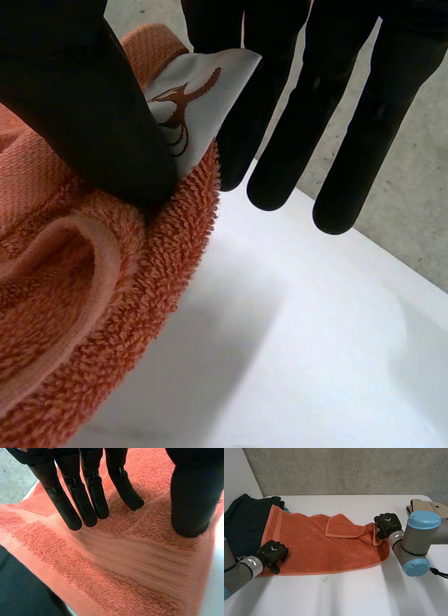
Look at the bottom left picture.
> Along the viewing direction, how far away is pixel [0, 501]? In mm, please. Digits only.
520
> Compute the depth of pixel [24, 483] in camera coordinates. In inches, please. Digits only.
21.8
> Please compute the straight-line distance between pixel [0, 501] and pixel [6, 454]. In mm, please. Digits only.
174
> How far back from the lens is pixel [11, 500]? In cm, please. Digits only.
54.0
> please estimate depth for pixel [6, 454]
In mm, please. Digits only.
499
